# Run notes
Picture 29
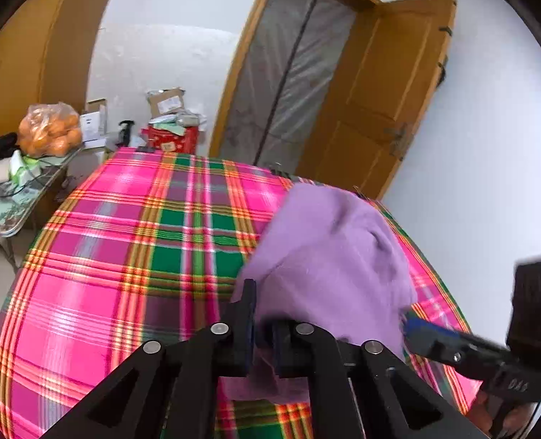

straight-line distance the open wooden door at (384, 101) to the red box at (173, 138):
1.194 metres.
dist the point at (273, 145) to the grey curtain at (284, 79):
0.603 metres.
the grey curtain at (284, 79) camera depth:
1.506 metres.
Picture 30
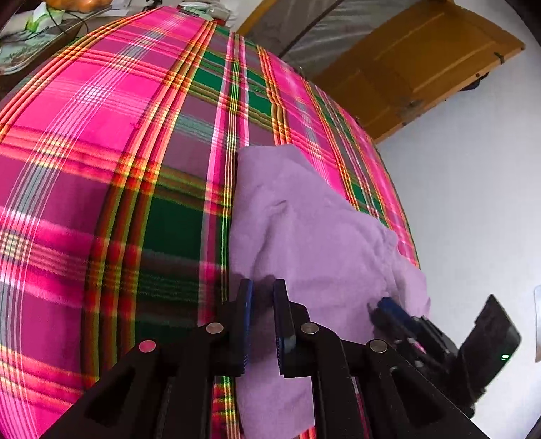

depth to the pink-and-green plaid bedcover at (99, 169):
0.108 metres.
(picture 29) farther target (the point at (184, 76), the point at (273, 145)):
The point at (273, 145).
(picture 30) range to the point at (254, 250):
0.140 metres.
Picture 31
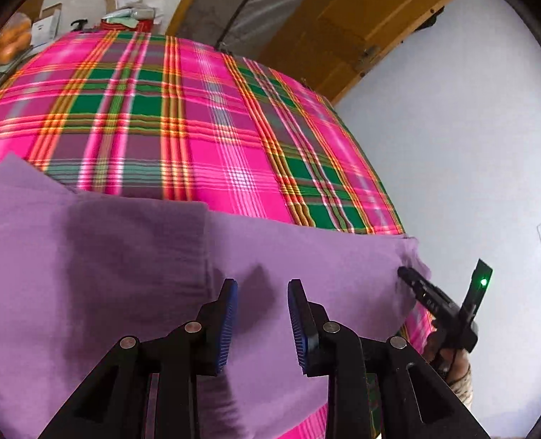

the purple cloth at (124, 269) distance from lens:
0.105 metres.
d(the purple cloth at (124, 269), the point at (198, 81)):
0.295 metres.
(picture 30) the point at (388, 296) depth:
0.224 metres.
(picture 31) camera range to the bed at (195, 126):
0.222 metres.
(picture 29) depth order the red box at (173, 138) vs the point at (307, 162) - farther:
The point at (307, 162).
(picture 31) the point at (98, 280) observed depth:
0.094 metres.
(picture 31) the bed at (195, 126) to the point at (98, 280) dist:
0.190 metres.
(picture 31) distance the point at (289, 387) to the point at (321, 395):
0.038 metres.
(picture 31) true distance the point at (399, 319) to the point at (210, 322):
0.290 metres.
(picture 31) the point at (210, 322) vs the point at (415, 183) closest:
The point at (210, 322).
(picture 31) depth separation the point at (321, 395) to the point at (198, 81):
0.137 metres.
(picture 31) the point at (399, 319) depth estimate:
0.252 metres.
